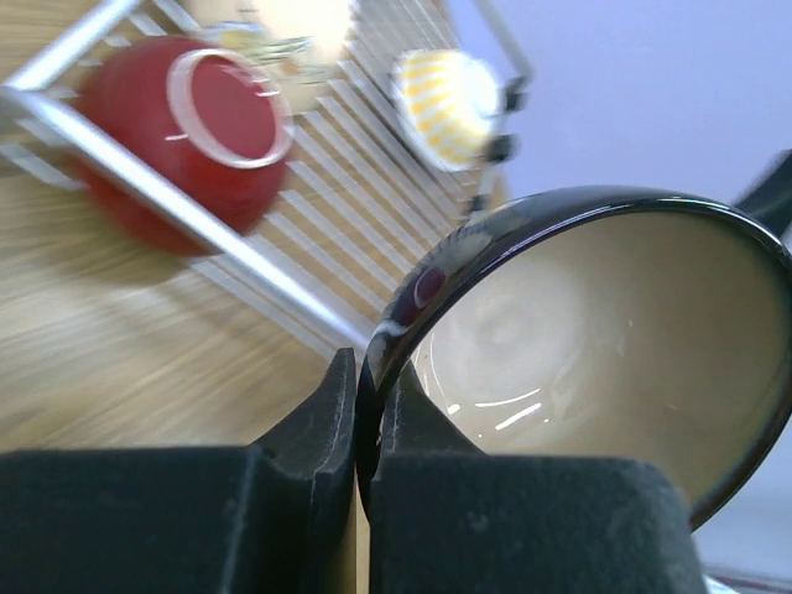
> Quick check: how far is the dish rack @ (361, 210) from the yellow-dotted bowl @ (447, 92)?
approximately 0.129 m
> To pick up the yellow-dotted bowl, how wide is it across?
approximately 0.098 m
